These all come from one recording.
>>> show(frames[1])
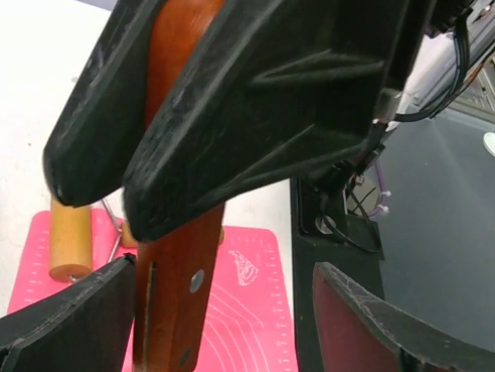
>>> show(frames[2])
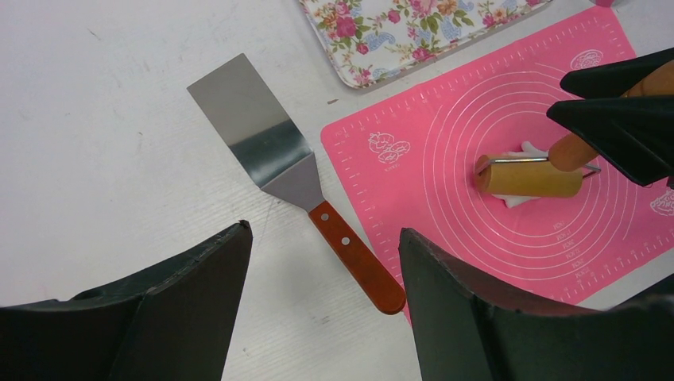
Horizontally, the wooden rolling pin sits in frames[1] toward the left.
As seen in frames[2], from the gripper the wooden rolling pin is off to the right.
